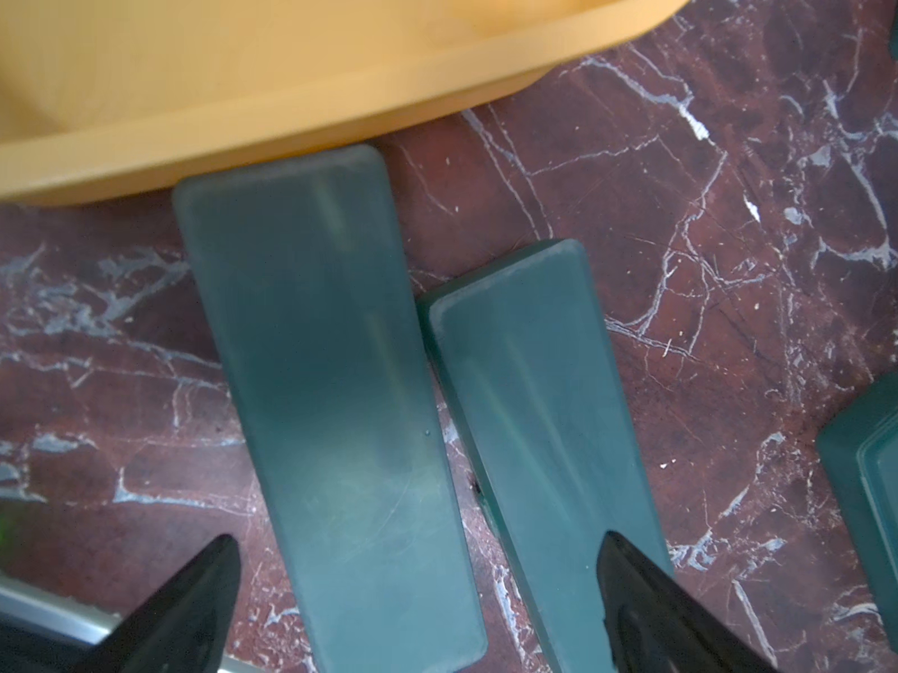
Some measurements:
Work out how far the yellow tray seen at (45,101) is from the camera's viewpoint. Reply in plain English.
Looks like 12.5 cm.
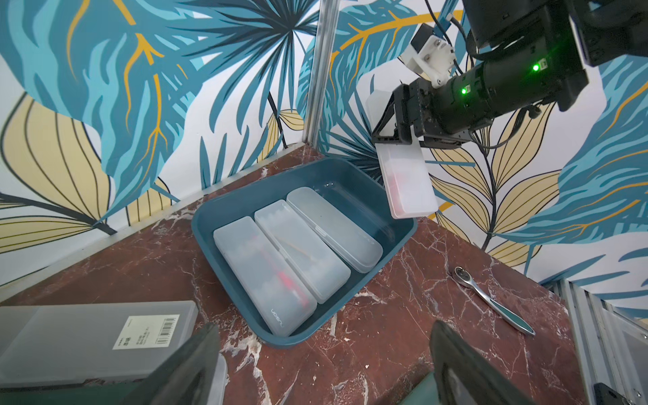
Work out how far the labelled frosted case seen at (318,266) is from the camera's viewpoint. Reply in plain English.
Looks like 37.4 cm.
